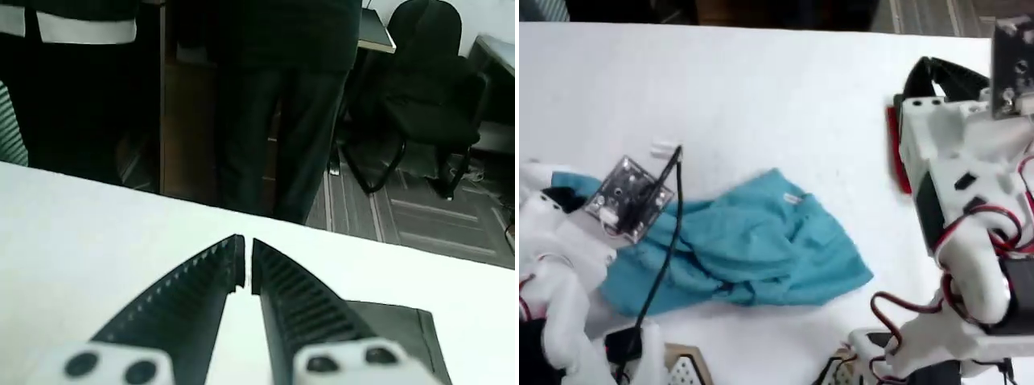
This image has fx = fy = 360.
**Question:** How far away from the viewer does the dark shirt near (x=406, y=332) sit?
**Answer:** 1.5ft

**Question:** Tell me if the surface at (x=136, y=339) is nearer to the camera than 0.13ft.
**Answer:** no

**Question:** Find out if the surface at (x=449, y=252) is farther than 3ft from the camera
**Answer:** yes

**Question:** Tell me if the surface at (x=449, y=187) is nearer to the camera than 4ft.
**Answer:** no

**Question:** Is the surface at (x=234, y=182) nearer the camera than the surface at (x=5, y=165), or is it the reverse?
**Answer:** the surface at (x=5, y=165)

